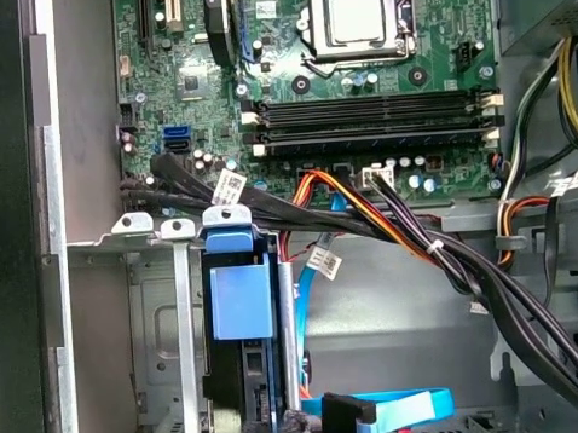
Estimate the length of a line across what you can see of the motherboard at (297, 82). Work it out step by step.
Physical size ≈ 24.5 cm
Edge pixels: (117, 82), (496, 82)
Size in the image = 496 − 117 = 379 px
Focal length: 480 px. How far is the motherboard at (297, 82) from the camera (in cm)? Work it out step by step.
Depth = focal length × physical size / size in the image = 480 × 24.5 / 379 = 31.0 cm
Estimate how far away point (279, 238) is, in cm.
26.0
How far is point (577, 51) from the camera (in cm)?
31.0
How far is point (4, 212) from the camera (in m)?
0.158
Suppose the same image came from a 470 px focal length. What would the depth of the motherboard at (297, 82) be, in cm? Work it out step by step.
Depth = focal length × physical size / size in the image = 470 × 24.5 / 379 = 30.4 cm
